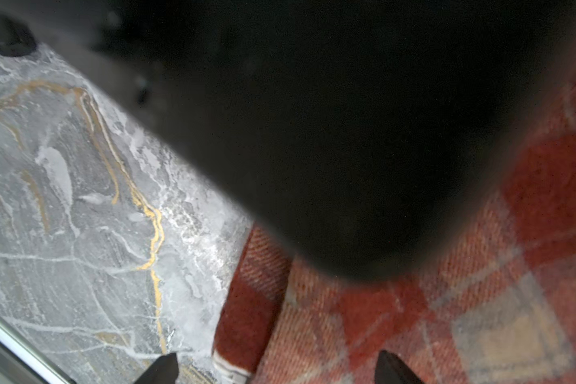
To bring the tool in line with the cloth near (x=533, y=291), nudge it right.
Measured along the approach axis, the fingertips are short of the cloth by 2.4 cm.
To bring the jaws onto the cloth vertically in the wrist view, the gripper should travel 1.4 cm up.
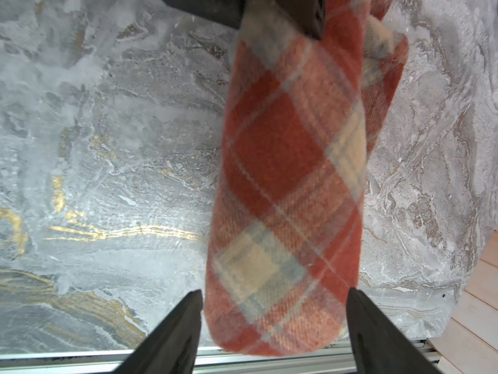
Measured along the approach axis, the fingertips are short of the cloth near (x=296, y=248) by 3.1 cm.
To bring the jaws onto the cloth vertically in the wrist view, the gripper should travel 0.3 cm up.
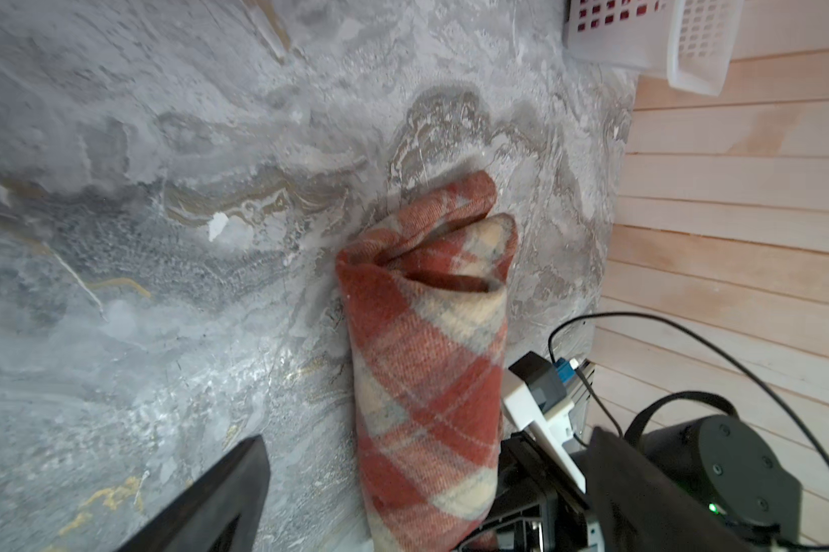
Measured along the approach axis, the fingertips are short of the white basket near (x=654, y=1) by 24.8 cm.
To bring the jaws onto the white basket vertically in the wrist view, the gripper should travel 13.4 cm up.
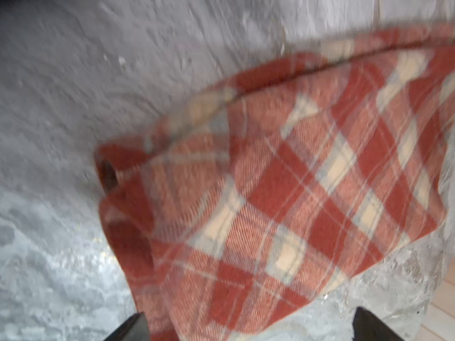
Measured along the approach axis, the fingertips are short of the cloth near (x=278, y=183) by 9.3 cm.
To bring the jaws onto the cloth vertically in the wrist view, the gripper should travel 2.1 cm up.
